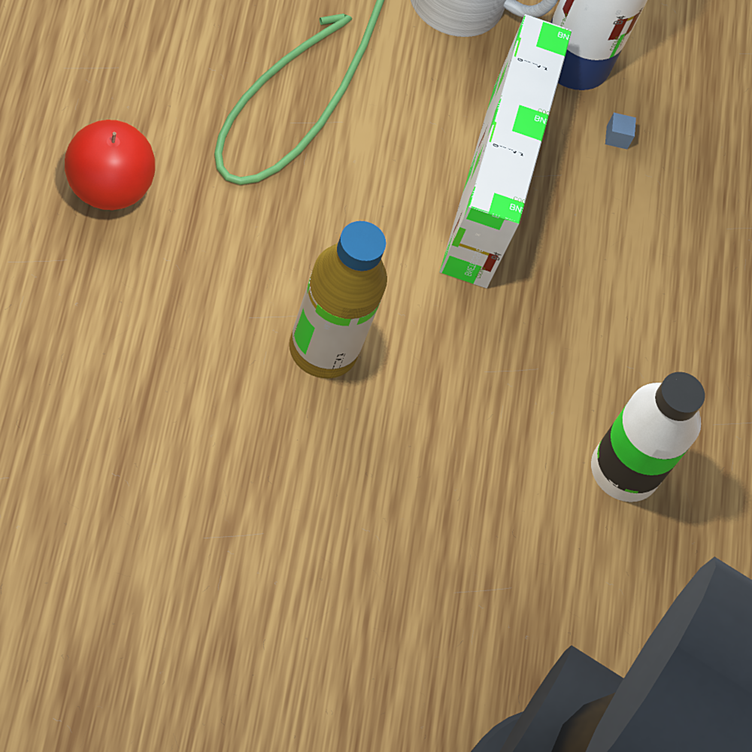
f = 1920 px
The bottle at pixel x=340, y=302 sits 126 cm from the camera.
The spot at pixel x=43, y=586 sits 124 cm from the camera.
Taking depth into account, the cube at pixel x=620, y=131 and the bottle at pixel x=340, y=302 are 34 cm apart.
